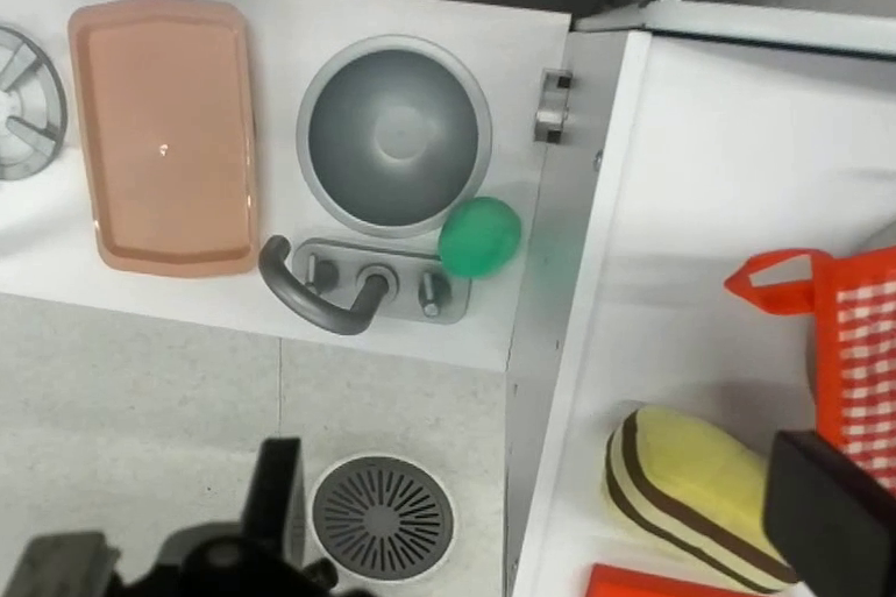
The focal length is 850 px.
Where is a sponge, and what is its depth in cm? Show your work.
Pixel: (683, 477)
Opposite edges: (676, 551), (743, 446)
Span in pixels = √((743 - 676)² + (551 - 446)²) = 125 px
True span ≈ 4.9 cm
Distance from the camera = focal length × true span / span in pixels = 850 × 4.9 / 125 = 33.3 cm
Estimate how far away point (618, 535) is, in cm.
39.1
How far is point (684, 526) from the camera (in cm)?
33.0
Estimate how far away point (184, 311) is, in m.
0.80
